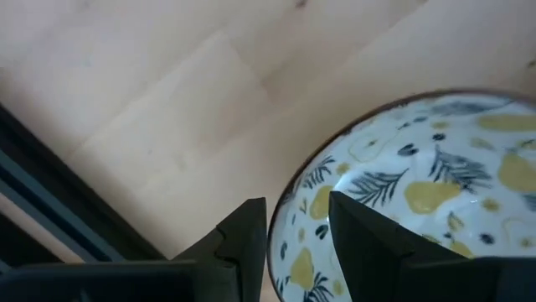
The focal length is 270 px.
The along-axis distance from the fingertips to the patterned bowl located at x=430, y=159 works out to 2.3 cm.
The side offset from the fingertips to the patterned bowl located at x=430, y=159 works out to 6.6 cm right.
In tool coordinates, the vertical delta from the gripper's pointing axis to the patterned bowl located at x=430, y=159 is 0.9 cm up.
